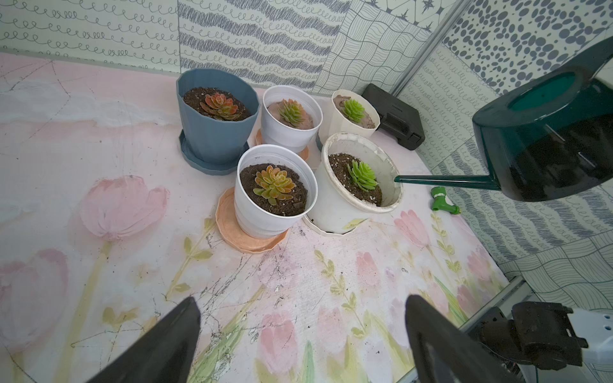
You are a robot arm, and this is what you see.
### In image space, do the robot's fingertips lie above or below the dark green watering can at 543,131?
Below

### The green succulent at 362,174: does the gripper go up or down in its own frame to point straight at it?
Down

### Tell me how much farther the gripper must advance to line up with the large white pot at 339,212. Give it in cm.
25.5 cm

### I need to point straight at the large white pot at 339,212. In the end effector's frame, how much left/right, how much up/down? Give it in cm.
Right: 6.5 cm; down: 12.0 cm

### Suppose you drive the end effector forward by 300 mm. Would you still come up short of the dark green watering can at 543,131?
No

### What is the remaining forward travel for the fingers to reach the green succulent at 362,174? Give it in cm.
30.6 cm

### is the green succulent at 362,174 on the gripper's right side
Yes

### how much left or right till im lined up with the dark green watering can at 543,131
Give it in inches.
Right: 12.1 in

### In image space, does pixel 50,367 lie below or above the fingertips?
Below

